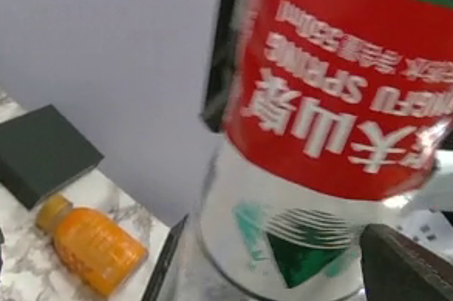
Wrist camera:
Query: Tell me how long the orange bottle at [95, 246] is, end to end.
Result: ~0.119 m
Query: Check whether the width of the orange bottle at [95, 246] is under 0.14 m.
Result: Yep
